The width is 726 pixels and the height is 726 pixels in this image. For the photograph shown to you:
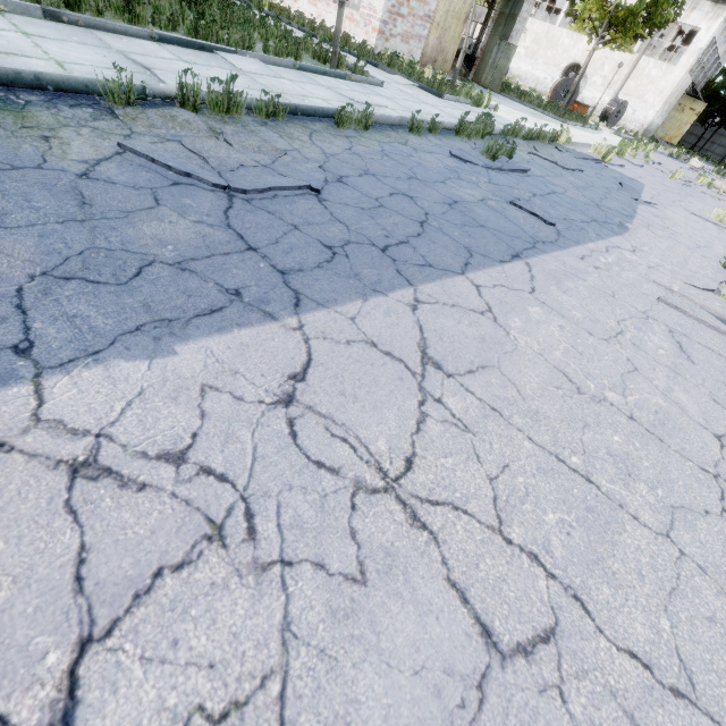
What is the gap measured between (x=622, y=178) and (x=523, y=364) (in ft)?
38.9

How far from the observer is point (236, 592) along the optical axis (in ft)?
3.76

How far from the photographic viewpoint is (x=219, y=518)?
1.28 metres

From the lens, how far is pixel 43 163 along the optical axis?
2547 mm

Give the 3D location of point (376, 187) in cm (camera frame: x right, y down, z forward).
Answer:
(15, -200, 414)

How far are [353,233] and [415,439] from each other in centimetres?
208

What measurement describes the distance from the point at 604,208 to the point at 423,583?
8084 millimetres

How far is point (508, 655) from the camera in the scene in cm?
124

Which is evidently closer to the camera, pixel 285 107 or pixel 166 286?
pixel 166 286

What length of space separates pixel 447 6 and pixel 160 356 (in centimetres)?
2321

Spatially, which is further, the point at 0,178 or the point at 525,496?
the point at 0,178

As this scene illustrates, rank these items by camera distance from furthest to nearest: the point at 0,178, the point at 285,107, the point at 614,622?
the point at 285,107 → the point at 0,178 → the point at 614,622

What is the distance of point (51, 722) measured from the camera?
2.85 ft

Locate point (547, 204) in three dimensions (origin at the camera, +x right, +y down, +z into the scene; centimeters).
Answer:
(298, -256, 587)

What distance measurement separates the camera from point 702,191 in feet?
46.7

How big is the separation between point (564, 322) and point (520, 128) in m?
9.63

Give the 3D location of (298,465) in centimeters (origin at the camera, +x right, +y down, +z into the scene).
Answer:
(-27, 43, 150)

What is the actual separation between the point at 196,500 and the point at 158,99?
4.85m

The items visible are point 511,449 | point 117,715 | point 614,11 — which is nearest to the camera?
point 117,715

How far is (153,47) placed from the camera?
5.83 m

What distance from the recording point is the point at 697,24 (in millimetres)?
30766

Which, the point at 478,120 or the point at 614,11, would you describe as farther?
the point at 614,11

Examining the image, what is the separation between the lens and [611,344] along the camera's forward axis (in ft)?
10.1
